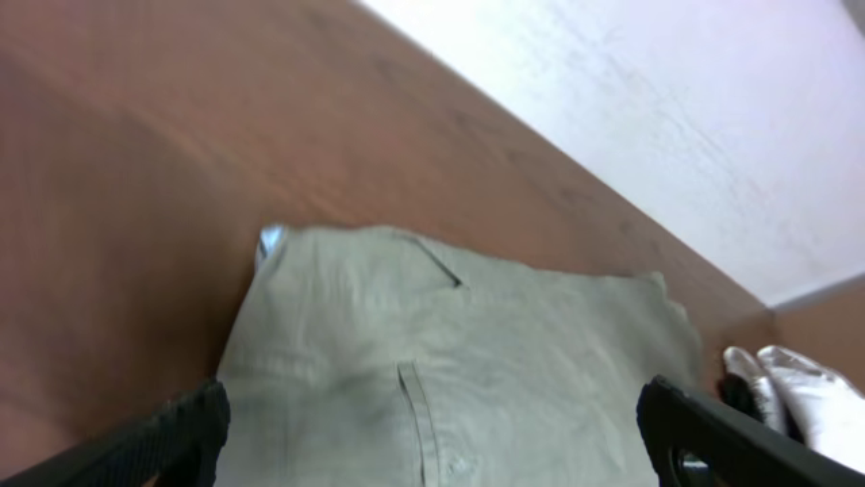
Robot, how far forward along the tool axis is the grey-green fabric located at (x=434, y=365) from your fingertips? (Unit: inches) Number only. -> 6.3
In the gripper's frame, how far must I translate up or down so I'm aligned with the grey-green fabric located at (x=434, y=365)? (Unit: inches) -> down: 5.2
